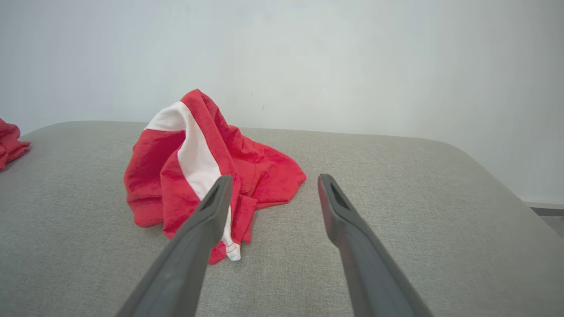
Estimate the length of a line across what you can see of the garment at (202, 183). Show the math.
Actual size ≈ 15.6 cm
Edge pixels: (165, 234), (240, 133)
Apparent size = √((240 - 165)² + (234 - 133)²) = 126 px
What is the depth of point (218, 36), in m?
0.566
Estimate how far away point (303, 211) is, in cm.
28.0
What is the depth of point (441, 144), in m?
0.489
